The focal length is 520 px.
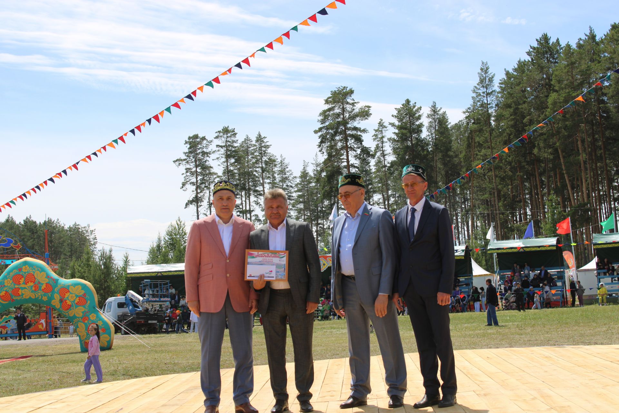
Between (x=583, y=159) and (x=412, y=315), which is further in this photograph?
(x=583, y=159)

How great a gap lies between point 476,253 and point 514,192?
6471 millimetres

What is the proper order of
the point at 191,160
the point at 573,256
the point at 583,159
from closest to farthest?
1. the point at 573,256
2. the point at 583,159
3. the point at 191,160

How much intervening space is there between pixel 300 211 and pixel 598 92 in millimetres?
33677

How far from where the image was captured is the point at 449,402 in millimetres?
3818

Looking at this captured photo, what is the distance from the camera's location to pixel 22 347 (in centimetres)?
1750

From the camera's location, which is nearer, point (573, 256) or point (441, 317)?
point (441, 317)

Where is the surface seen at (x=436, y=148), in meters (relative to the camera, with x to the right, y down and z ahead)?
(12.16, -5.50, 50.19)

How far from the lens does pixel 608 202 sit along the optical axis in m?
33.0

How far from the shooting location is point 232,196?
14.6 feet

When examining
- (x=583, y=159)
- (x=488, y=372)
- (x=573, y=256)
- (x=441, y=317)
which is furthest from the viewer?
(x=583, y=159)

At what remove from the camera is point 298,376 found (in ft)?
13.6

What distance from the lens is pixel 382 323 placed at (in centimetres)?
414

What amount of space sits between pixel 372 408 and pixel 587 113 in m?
34.4

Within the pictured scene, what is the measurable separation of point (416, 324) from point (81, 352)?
12890 mm

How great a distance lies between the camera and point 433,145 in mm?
50719

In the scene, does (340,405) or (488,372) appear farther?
(488,372)

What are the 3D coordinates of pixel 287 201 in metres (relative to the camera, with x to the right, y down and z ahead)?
(-0.19, -0.05, 4.46)

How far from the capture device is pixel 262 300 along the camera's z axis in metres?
4.22

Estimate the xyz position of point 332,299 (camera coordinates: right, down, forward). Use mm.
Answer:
(198, 797, 4516)

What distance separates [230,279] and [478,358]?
131 inches

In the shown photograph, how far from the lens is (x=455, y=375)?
4.19 m

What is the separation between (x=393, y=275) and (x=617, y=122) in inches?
1351
